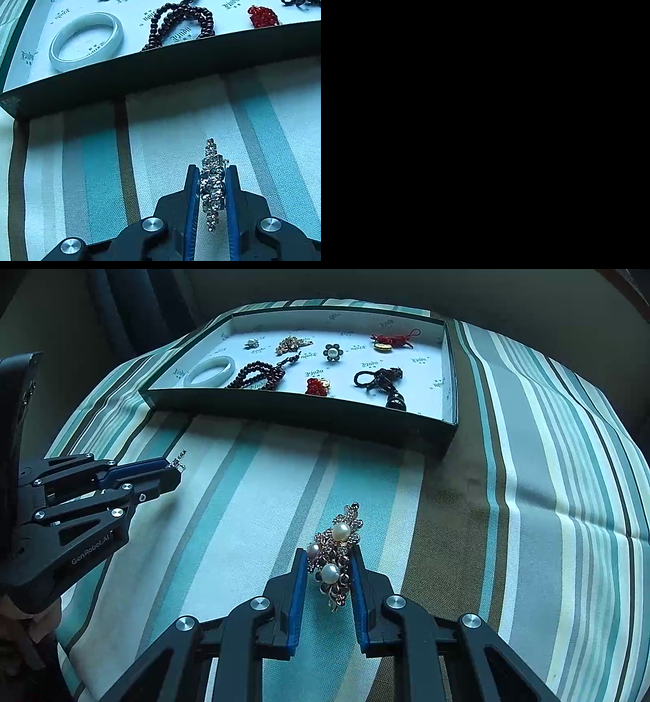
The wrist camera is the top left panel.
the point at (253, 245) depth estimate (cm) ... 7
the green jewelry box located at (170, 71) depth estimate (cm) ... 17
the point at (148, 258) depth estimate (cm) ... 7
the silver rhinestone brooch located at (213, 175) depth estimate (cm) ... 12
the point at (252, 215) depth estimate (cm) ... 8
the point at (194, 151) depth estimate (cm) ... 15
